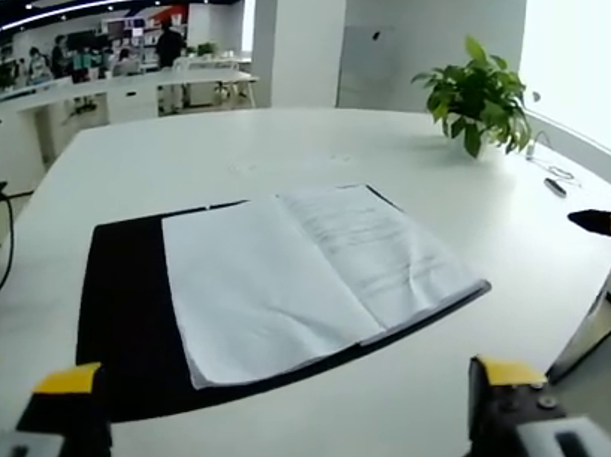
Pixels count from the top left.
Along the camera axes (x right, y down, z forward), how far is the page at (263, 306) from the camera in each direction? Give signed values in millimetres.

(-26, 86, 316)

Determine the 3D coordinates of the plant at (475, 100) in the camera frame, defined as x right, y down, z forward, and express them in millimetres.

(547, -359, 752)

